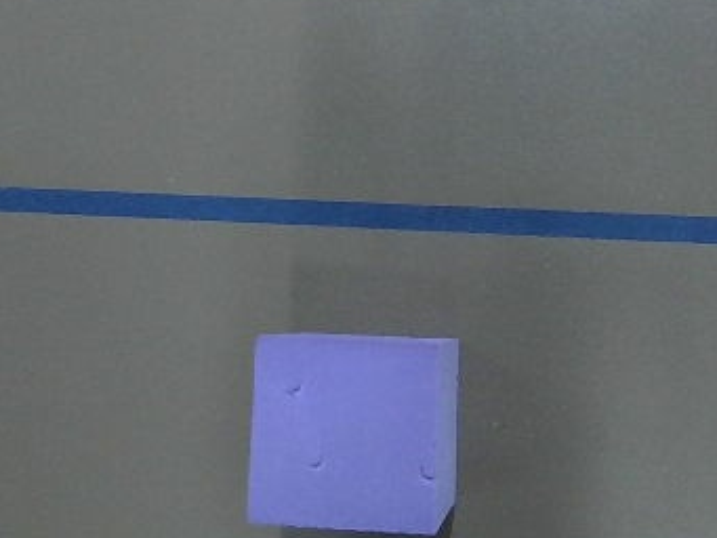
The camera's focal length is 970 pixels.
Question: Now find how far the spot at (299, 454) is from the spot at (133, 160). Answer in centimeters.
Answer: 15.0 centimeters

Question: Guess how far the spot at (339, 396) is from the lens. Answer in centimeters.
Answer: 31.5 centimeters

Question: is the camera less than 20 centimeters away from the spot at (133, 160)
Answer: no

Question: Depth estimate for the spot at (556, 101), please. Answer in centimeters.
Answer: 36.4 centimeters

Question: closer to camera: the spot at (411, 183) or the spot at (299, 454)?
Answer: the spot at (299, 454)

